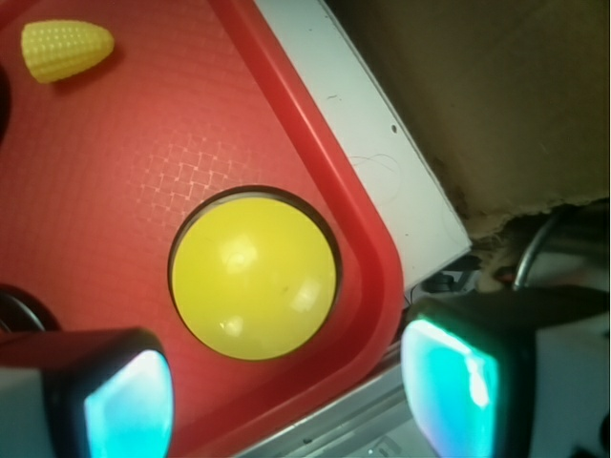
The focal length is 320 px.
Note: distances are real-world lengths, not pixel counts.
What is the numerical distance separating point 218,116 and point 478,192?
0.15 metres

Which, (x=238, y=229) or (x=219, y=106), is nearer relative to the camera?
(x=238, y=229)

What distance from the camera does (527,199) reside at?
0.14 m

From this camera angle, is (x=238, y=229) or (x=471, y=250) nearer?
(x=238, y=229)

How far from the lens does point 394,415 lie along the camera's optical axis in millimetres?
157

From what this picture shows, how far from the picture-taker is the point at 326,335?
0.548 ft

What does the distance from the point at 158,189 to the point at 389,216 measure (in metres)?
0.13

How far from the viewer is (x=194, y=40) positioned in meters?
0.17

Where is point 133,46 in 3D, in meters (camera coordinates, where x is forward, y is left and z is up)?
(0.166, 0.087, 0.104)

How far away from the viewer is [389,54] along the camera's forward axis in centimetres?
17.6

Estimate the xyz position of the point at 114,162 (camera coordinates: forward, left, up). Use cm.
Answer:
(16.2, 9.3, 3.7)

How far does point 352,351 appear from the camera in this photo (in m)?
0.16

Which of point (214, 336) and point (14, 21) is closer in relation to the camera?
point (214, 336)

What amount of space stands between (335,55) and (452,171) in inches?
3.75

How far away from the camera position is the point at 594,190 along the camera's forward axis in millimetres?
112

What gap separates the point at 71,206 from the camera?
0.16 metres

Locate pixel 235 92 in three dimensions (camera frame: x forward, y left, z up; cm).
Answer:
(16.9, 3.0, 7.7)

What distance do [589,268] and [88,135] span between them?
25.2cm

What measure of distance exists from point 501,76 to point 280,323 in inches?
5.52

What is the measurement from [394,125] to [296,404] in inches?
6.25

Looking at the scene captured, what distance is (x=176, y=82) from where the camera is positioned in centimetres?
16.7
